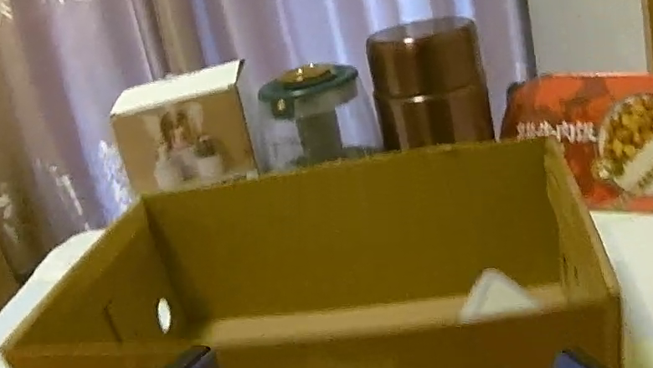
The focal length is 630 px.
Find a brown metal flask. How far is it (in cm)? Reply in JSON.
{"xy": [431, 88], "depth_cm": 56.6}
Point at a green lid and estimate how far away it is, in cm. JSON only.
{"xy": [285, 86], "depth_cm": 59.7}
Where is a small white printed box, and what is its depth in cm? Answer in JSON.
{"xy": [188, 130], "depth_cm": 57.4}
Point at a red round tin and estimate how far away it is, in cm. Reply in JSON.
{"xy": [619, 138], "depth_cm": 55.4}
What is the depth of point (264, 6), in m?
1.46
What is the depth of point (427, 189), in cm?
46.2
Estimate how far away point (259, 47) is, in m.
1.49
